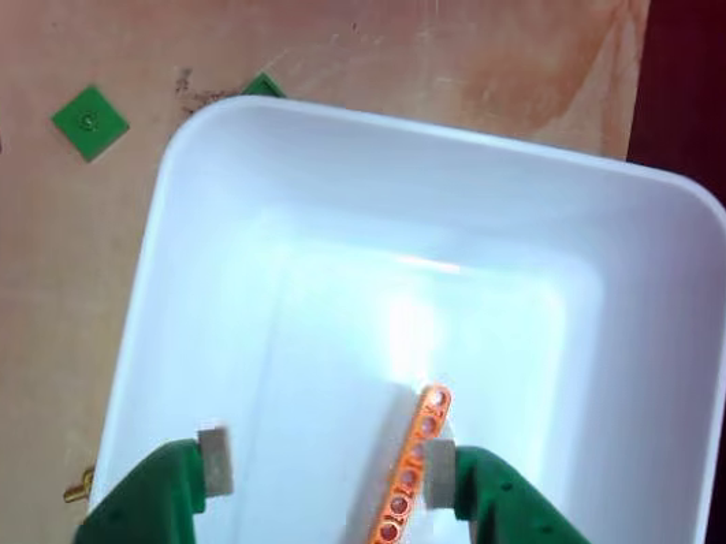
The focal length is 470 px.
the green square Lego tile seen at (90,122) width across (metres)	0.029
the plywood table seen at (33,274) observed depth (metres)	0.256
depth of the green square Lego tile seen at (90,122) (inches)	10.2
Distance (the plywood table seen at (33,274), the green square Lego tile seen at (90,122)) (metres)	0.088
